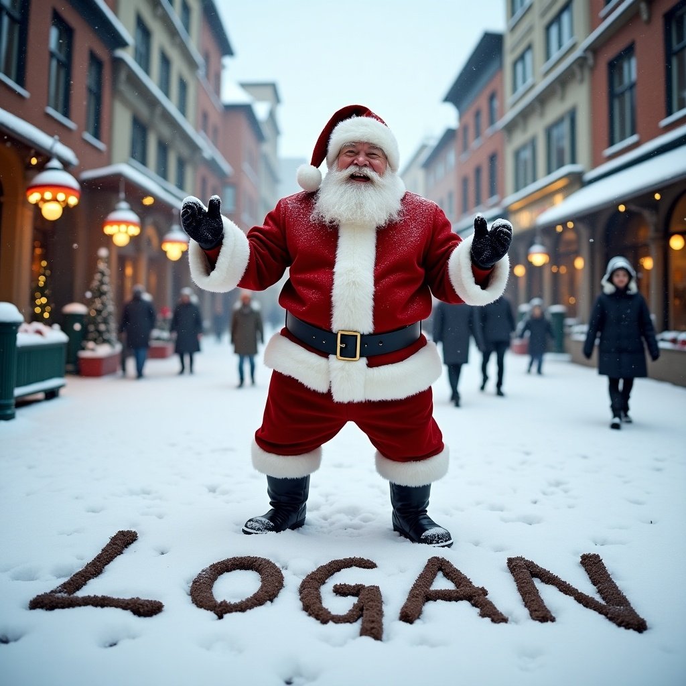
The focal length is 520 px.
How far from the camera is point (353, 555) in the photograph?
2.51 meters

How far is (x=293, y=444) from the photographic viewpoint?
8.50 feet

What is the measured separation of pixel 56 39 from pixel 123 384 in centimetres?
698

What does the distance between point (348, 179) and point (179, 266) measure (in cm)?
1727

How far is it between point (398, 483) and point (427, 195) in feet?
108

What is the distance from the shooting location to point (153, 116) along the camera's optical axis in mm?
15461

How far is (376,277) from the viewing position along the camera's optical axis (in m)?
2.45

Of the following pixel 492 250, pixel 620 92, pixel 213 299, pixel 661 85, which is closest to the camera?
pixel 492 250

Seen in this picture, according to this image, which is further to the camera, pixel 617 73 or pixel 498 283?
pixel 617 73

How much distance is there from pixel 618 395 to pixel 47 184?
8189 mm

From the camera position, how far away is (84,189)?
1159 centimetres

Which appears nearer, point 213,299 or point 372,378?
point 372,378

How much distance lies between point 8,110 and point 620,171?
12.7 m

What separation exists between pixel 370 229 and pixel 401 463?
1174 mm

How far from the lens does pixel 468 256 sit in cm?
239

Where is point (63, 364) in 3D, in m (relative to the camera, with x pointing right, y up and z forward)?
(-3.96, -0.31, 7.33)

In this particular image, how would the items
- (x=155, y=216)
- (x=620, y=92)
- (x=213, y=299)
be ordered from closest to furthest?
1. (x=620, y=92)
2. (x=155, y=216)
3. (x=213, y=299)

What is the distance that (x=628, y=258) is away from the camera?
487 inches

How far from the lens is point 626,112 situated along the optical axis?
12523 millimetres

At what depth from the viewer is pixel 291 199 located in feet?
9.03

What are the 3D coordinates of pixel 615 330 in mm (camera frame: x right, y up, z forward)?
(3167, 144, 5988)

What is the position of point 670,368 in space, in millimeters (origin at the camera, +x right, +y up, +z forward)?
(5830, -459, 9195)

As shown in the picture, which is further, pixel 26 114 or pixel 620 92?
pixel 620 92
